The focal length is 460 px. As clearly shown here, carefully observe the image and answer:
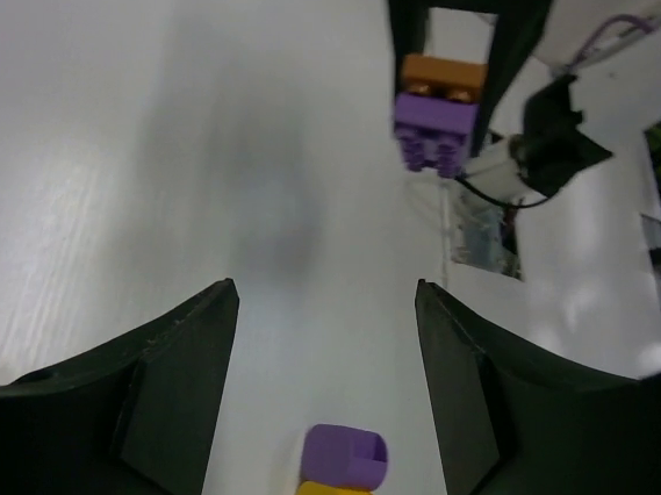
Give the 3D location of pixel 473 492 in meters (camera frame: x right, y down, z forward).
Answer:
(0.028, 0.048, 0.089)

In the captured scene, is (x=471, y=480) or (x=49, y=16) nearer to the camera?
(x=471, y=480)

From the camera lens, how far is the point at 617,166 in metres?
0.793

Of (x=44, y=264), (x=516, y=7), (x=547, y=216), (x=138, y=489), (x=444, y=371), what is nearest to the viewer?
(x=138, y=489)

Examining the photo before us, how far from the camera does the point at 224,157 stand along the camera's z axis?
0.370 meters

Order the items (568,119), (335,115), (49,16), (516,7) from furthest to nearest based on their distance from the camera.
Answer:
1. (335,115)
2. (568,119)
3. (49,16)
4. (516,7)

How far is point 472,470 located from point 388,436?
12.48 inches

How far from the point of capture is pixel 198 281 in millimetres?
331

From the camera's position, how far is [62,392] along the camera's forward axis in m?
0.063

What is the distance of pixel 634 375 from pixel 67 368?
2.433 feet

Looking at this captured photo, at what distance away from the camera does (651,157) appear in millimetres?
2707

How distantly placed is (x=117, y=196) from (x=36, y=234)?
54 mm

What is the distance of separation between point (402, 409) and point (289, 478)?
0.385ft

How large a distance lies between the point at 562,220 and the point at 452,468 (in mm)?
615

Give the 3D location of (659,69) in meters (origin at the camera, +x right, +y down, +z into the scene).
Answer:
(0.251, -0.136, 0.333)

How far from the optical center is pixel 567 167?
420 millimetres

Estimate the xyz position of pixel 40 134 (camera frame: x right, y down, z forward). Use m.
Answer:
(-0.190, -0.074, 0.300)

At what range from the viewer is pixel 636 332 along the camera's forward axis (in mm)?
663

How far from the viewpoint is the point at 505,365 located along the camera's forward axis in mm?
78

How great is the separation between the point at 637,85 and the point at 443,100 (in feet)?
0.881

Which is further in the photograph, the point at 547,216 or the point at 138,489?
the point at 547,216

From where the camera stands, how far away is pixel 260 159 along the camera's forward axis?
38.8cm

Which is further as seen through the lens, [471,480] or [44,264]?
[44,264]
